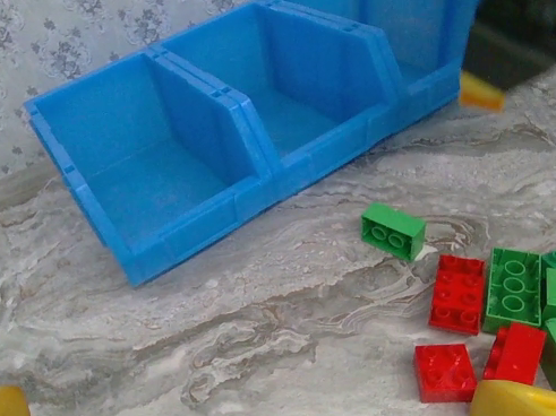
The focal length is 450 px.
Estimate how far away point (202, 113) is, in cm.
43.6
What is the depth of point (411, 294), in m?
0.34
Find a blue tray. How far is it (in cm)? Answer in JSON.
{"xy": [205, 128], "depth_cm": 44.7}
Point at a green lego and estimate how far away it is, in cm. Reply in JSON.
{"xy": [394, 231], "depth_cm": 36.0}
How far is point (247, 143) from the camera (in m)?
0.38
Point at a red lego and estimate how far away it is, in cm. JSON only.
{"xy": [444, 371], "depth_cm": 28.0}
